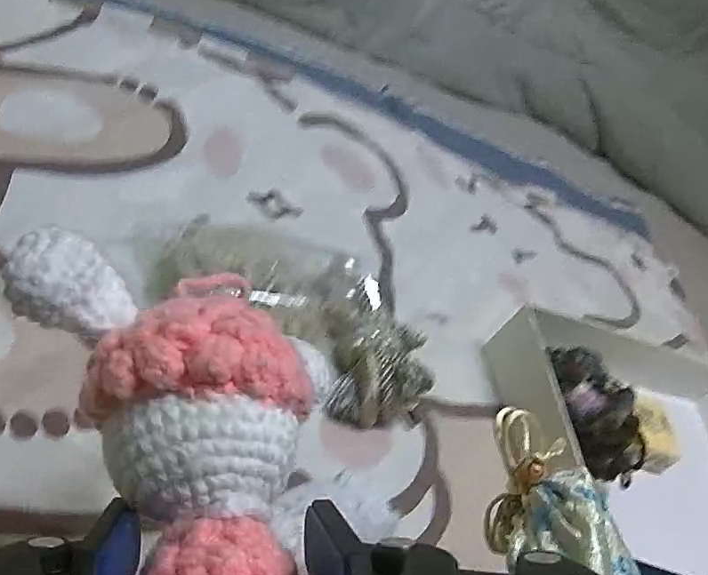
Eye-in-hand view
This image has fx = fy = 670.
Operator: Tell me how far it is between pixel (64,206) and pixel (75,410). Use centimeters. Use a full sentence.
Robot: Measured in 3D, the distance from pixel (64,206) to pixel (75,410) is 12.7 centimeters.
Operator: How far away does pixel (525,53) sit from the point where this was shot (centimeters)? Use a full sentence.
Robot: The distance between the lens and pixel (525,53) is 80.2 centimeters.
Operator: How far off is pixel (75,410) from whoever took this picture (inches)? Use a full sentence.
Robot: Relative to the camera, pixel (75,410) sits at a depth of 10.3 inches.
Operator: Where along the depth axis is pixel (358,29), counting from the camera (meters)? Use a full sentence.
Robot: Pixel (358,29) lies at roughly 0.700 meters from the camera.
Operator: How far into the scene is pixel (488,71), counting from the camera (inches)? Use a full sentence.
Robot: The range from the camera to pixel (488,71) is 30.9 inches.
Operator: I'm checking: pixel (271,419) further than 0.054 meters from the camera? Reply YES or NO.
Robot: YES
